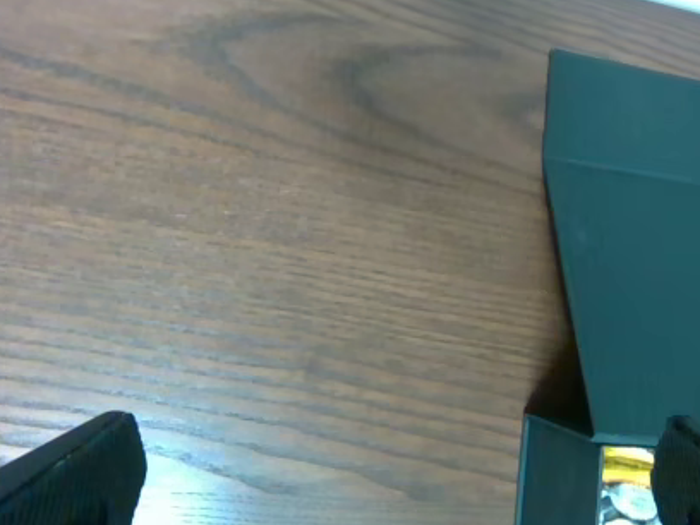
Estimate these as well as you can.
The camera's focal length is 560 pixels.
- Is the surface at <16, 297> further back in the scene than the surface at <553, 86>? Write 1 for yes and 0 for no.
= 0
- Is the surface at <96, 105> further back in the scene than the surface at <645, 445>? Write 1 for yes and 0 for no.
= 1
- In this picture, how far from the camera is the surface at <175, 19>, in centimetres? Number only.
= 34
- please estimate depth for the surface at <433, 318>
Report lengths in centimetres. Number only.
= 34
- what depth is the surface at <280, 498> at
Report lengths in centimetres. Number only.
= 32
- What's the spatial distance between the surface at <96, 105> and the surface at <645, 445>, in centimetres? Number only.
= 35
